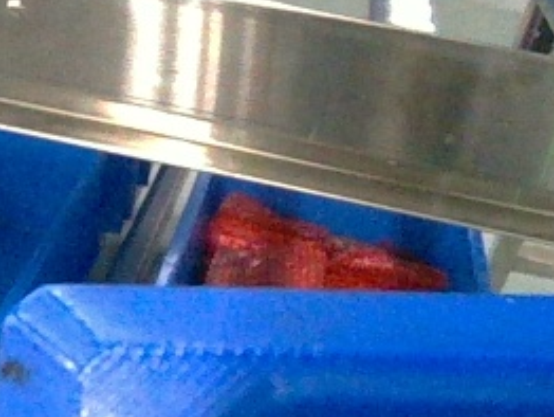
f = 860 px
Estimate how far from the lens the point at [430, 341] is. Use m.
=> about 0.071 m
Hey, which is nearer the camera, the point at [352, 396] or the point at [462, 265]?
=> the point at [352, 396]
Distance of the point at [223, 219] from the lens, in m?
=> about 1.065 m
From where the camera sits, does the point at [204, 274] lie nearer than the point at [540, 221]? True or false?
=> false
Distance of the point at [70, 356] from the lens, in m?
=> about 0.073 m
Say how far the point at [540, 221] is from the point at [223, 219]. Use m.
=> about 0.632 m
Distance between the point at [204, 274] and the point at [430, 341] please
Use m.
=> about 0.984 m
